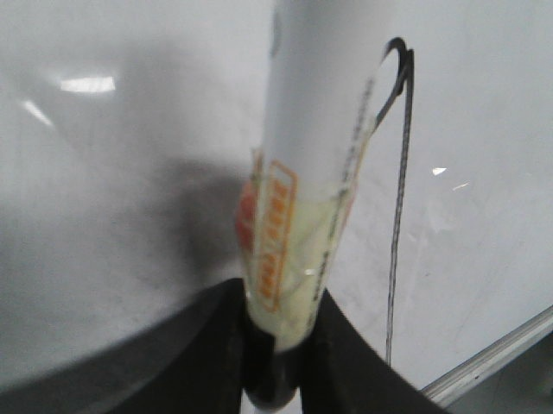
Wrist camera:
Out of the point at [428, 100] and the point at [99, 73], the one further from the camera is the point at [428, 100].
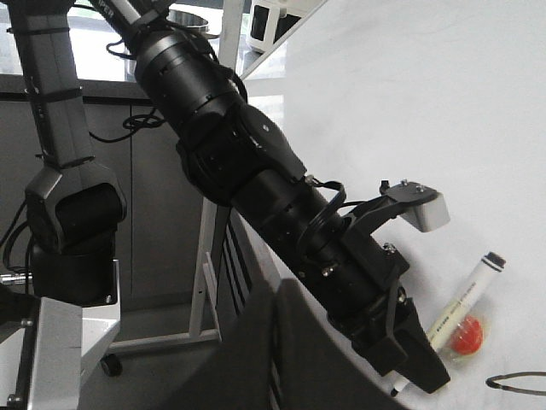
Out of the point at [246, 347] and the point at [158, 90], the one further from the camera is the point at [158, 90].
